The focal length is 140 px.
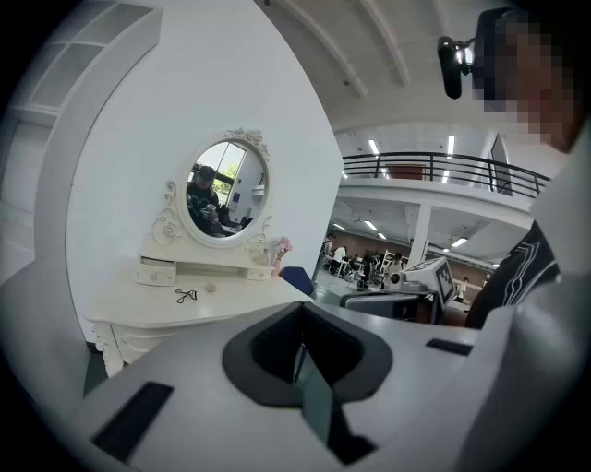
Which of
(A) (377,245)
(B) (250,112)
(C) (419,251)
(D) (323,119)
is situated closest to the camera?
(B) (250,112)

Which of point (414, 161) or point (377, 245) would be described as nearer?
point (414, 161)

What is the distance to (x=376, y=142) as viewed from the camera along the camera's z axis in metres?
3.219

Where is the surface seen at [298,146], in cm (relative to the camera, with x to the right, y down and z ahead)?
(1.2, -68.1, 94.9)

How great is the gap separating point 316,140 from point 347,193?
2737 millimetres

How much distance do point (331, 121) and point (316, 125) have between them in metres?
3.213

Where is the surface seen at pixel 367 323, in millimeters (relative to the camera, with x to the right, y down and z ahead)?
(40, 50, 67)

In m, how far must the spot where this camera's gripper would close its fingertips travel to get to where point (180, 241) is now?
0.761

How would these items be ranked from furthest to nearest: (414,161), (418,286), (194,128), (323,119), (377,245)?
1. (377,245)
2. (414,161)
3. (323,119)
4. (194,128)
5. (418,286)

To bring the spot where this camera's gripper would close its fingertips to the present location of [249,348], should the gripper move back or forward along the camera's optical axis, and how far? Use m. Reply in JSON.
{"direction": "back", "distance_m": 0.059}

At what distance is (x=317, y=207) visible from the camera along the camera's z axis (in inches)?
50.10

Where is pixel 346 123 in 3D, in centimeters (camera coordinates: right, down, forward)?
(132.7, -300.3, 302.5)

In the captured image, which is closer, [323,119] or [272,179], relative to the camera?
[272,179]

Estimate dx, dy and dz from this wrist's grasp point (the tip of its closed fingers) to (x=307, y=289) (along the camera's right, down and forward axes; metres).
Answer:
(0.092, 0.452, 1.126)

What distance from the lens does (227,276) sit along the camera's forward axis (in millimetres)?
731

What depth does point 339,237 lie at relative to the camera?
546.7 centimetres

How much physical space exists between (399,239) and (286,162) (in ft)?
20.292

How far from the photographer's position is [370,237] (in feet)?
17.963

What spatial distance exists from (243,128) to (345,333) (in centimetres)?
93.3

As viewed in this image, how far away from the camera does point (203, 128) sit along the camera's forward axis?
0.515 m

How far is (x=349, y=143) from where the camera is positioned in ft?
11.898

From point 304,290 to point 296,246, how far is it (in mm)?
407

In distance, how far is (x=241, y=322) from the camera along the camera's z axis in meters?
0.074

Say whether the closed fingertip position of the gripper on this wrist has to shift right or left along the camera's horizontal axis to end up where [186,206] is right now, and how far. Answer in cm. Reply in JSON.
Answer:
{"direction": "left", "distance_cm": 54.5}

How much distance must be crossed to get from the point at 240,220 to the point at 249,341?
854mm

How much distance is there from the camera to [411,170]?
257.9 cm

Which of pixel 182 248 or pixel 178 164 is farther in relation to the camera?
pixel 182 248
